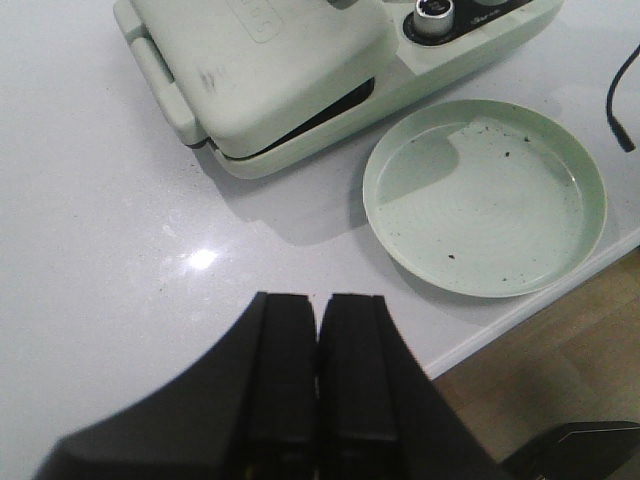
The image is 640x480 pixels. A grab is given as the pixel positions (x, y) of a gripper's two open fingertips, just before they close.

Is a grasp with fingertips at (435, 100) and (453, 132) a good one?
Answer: Yes

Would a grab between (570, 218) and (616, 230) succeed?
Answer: Yes

